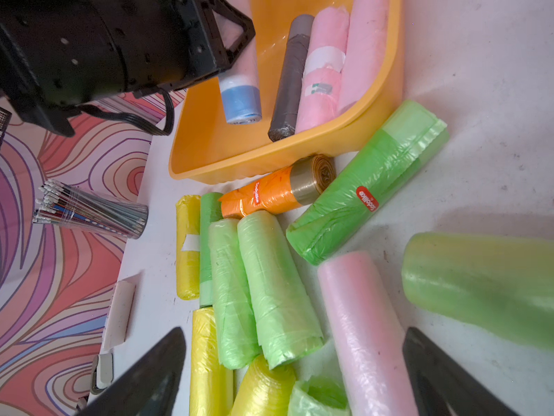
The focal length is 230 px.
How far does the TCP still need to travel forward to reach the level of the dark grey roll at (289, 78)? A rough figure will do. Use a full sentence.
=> The along-axis distance from the fingertips to the dark grey roll at (289, 78) works out to 26 centimetres.
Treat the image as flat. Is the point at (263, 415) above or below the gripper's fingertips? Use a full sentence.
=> In the image, the point at (263, 415) is below the gripper's fingertips.
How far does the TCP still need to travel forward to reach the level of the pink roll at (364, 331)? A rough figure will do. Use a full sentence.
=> The along-axis distance from the fingertips to the pink roll at (364, 331) works out to 4 centimetres.
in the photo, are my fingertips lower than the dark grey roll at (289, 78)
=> Yes.
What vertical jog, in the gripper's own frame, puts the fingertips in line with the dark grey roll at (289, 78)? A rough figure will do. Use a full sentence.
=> In the end effector's frame, the vertical correction needed to align with the dark grey roll at (289, 78) is 9 centimetres up.
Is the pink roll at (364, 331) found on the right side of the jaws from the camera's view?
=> yes
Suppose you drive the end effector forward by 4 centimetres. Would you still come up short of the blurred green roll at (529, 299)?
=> no
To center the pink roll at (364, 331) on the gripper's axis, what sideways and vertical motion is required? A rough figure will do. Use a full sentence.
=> To line the gripper up with the pink roll at (364, 331) in its own frame, it should move 5 centimetres right and 5 centimetres down.
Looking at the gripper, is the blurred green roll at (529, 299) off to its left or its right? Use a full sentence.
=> To reach the blurred green roll at (529, 299), the hand has to go right.
